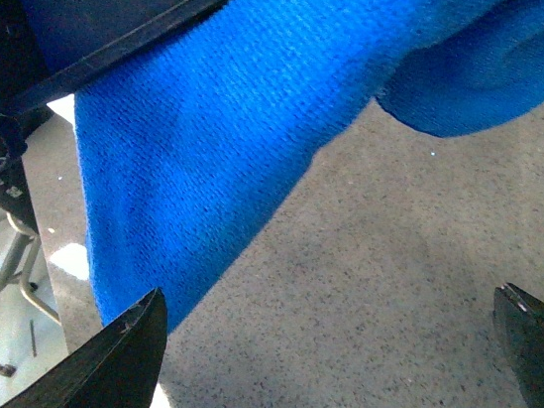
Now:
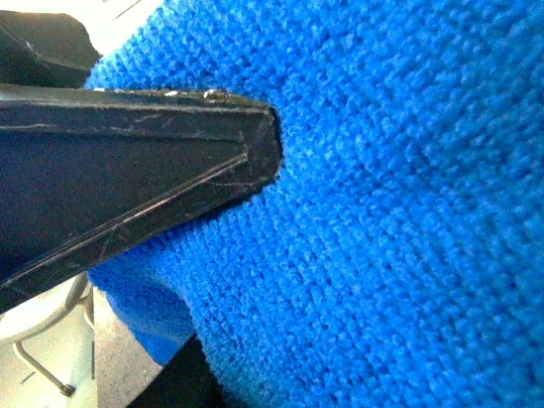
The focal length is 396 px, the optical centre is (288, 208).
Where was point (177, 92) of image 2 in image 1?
out of view
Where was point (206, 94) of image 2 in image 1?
out of view
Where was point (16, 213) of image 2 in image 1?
[111, 31]
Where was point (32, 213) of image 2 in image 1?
[121, 31]
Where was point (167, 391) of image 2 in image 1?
on the gripper
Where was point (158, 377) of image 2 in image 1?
on the gripper
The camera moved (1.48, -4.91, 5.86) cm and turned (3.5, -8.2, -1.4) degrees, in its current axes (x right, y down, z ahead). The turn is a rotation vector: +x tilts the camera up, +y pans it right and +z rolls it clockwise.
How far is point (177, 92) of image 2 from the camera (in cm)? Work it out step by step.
Match in image 1: out of view, so can't triangulate
Depth by eye ≈ 7.0 cm
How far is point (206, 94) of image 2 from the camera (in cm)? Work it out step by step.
Match in image 1: out of view, so can't triangulate
Depth by eye ≈ 6.8 cm
